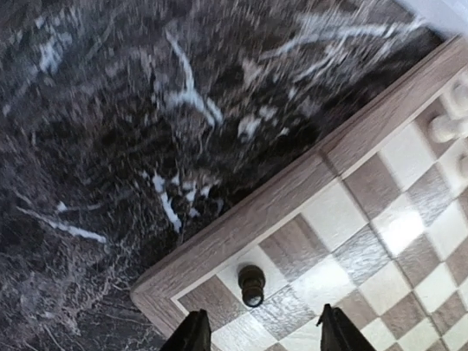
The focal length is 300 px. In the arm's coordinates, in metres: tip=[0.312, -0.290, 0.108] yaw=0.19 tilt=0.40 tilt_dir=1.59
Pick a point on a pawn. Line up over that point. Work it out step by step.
Pawn: at (445, 129)
Spot straight below the gripper: (256, 260)
Error right in the picture ≈ 0.117 m
Error up in the picture ≈ 0.073 m
Picture right, in the arm's axes = (cos(yaw), sin(yaw)) = (cos(0.19), sin(0.19)) = (0.982, 0.189)
Picture up, in the arm's axes = (-sin(yaw), cos(yaw)) = (-0.189, 0.982)
Move = error right * picture right + error up * picture up = 0.117 * (0.982, 0.189) + 0.073 * (-0.189, 0.982) = (0.101, 0.094) m
Goal = tip + move = (0.312, -0.290) + (0.101, 0.094) = (0.413, -0.196) m
Distance to move = sqrt(0.101^2 + 0.094^2) = 0.138 m
Lined up before the move (within 0.02 m)? 0.138 >= 0.02, so no
